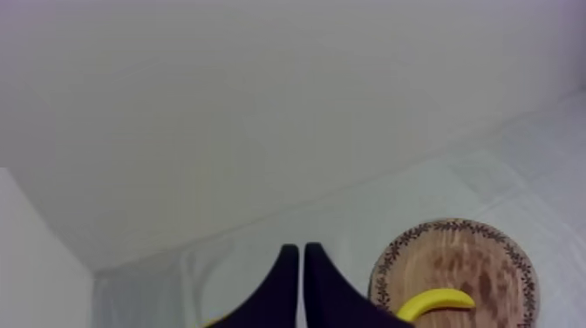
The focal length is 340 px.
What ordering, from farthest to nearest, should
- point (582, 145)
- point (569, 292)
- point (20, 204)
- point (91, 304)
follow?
point (582, 145) → point (91, 304) → point (20, 204) → point (569, 292)

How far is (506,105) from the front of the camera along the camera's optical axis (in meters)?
0.820

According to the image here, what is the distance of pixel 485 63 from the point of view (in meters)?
0.724

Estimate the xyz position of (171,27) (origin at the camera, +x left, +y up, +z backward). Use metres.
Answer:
(0.211, 0.244, -0.526)

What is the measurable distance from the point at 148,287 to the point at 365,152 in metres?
0.581

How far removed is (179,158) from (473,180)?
26.25 inches

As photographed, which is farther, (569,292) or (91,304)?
(91,304)

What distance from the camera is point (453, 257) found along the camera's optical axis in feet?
1.900

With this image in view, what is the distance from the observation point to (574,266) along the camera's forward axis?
0.475m

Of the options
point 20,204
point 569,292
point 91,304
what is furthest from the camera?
point 91,304

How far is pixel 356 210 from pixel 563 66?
86.0 cm

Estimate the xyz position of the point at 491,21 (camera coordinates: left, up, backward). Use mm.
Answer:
(-483, 355, -660)

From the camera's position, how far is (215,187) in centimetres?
70.4

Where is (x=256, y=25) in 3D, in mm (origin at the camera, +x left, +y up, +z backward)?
(65, 257, -573)

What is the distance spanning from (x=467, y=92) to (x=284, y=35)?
0.490m

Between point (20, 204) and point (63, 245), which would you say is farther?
point (63, 245)

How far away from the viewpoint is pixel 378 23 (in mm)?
610

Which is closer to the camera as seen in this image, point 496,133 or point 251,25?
point 251,25

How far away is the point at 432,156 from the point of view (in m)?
0.789

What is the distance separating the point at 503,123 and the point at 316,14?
2.067 feet

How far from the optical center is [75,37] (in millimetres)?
478

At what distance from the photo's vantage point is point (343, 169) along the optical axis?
77.4 centimetres

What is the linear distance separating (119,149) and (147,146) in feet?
0.194
